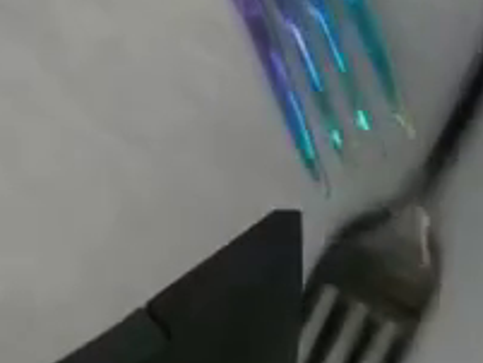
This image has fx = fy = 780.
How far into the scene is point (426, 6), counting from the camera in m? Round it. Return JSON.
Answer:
{"result_m": 0.14}
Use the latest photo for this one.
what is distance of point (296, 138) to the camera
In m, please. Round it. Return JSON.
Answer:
{"result_m": 0.15}
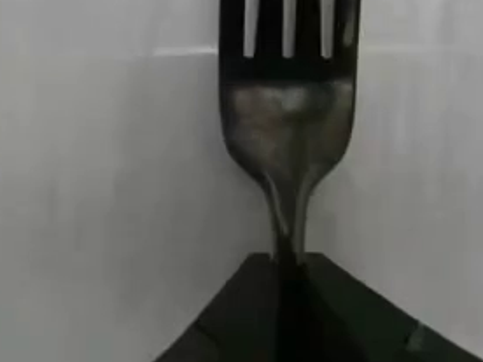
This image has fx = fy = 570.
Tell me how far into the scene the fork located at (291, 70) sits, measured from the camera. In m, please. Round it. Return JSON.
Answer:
{"result_m": 0.10}
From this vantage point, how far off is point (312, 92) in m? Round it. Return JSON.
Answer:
{"result_m": 0.10}
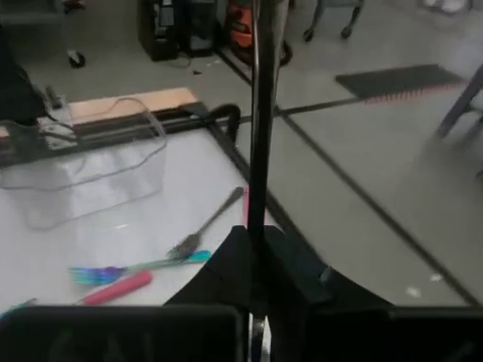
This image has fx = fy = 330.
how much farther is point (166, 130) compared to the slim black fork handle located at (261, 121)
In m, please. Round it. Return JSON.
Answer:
{"result_m": 0.61}
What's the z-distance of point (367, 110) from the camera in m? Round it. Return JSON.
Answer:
{"result_m": 2.69}
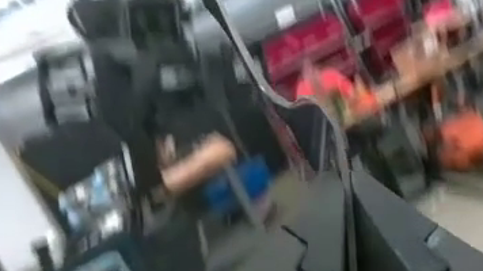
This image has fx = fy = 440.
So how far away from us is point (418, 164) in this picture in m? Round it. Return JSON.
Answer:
{"result_m": 3.15}
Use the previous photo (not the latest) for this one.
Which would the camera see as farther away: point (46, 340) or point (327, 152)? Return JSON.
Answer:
{"result": "point (327, 152)"}
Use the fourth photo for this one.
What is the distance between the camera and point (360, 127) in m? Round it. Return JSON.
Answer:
{"result_m": 3.30}
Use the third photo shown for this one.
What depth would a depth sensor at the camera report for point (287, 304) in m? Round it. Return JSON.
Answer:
{"result_m": 0.07}
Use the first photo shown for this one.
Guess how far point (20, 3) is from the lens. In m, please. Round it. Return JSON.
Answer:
{"result_m": 0.17}
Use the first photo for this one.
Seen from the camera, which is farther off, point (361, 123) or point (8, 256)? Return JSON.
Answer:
{"result": "point (8, 256)"}
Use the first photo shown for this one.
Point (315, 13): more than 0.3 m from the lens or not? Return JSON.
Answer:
{"result": false}
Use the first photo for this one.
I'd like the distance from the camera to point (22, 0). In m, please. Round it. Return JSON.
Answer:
{"result_m": 0.17}
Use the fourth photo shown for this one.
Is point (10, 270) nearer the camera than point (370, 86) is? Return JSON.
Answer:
{"result": false}
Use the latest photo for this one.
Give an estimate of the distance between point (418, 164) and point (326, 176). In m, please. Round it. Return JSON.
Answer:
{"result_m": 3.33}
